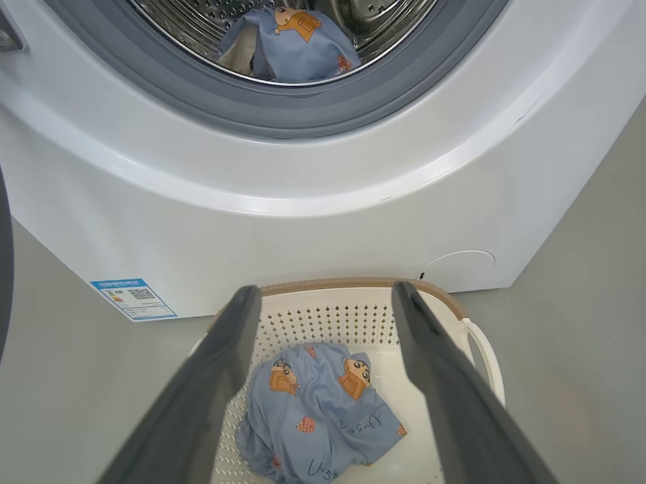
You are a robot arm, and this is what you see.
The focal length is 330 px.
pixel (203, 222) or pixel (458, 87) in front ... pixel (458, 87)
pixel (350, 150) or pixel (137, 310) in front ... pixel (350, 150)
pixel (566, 163) or pixel (601, 368) in front ... pixel (566, 163)
